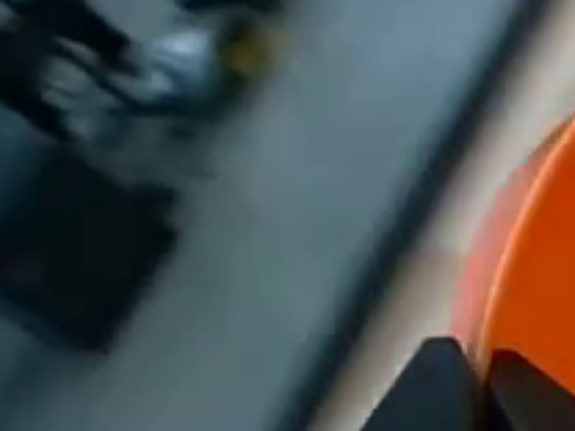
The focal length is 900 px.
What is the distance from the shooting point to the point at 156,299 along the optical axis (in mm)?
2860

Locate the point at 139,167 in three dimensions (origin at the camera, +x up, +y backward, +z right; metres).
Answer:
(0.185, -3.560, -0.553)

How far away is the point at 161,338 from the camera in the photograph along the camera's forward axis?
2.693 meters

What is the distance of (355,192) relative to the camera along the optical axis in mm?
2437

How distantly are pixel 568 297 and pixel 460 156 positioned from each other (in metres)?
0.432

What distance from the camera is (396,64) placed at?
2.706m

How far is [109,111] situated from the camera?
3.791 m

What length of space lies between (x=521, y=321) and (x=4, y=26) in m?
3.751

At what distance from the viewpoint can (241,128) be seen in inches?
126.67

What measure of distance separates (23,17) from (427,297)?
3.422 meters

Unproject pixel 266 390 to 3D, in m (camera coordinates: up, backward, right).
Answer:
(-0.423, -2.174, -0.042)

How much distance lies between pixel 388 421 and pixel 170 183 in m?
3.282

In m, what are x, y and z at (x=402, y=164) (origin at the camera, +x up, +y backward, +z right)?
(0.135, -2.367, 0.311)

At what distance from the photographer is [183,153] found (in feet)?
11.219

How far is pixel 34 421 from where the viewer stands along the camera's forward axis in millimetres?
2925

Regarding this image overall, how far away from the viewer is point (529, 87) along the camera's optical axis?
1.836 feet

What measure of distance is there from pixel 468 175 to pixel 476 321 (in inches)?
17.90
